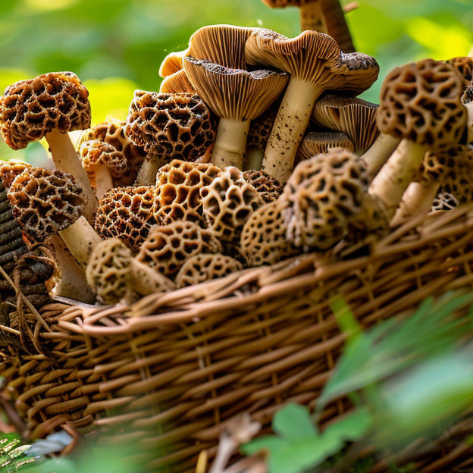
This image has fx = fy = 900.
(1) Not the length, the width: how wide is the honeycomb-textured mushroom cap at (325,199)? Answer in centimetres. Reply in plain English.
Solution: Roughly 5.0cm.
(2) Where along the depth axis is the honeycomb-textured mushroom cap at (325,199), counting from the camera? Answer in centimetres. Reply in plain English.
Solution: I'd estimate 41.4cm.
